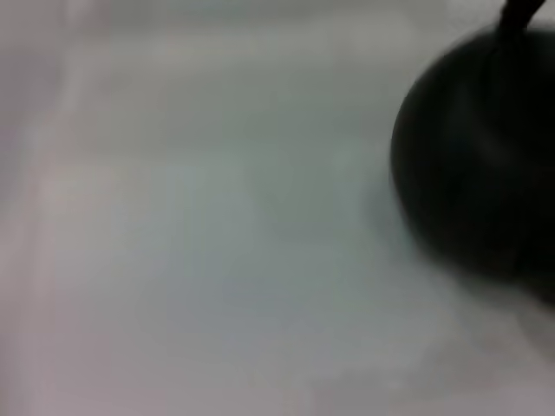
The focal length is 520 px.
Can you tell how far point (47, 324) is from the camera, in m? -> approx. 0.262 meters
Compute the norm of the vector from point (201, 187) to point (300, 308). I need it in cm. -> approx. 9.1 centimeters
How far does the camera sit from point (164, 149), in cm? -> approx. 31.6 centimeters
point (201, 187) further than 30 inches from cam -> no
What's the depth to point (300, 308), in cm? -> approx. 26.3 centimeters
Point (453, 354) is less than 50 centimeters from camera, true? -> yes
